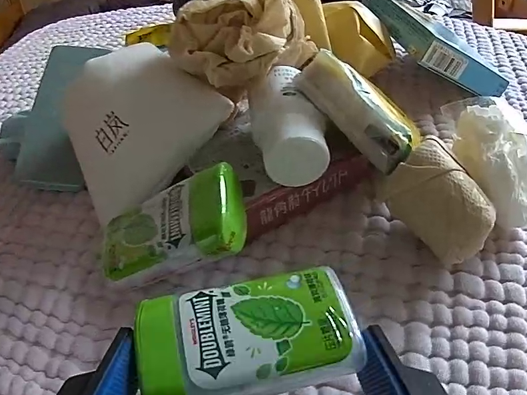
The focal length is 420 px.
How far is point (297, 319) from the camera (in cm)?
11.7
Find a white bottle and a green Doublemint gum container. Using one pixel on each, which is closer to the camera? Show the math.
White bottle: pixel (289, 129), depth: about 16.0 cm
Green Doublemint gum container: pixel (249, 339), depth: about 11.4 cm
Compare the depths: 11.4 < 16.0
Answer: green Doublemint gum container
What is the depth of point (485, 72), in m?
0.23
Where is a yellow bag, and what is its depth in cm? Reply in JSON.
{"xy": [359, 36], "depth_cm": 22.6}
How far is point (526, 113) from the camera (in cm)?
23.9
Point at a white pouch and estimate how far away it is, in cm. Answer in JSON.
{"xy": [133, 136], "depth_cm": 18.1}
